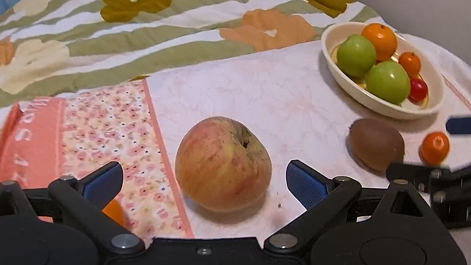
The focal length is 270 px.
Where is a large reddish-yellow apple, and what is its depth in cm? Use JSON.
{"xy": [222, 165], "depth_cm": 16.7}
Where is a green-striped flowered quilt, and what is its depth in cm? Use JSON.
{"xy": [137, 23], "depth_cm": 76.6}
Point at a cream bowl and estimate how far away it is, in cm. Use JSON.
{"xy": [329, 45], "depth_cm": 34.1}
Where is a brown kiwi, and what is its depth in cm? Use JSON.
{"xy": [376, 148], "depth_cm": 21.1}
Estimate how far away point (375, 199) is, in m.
0.083
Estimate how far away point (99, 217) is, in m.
0.073
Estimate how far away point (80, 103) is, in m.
0.303
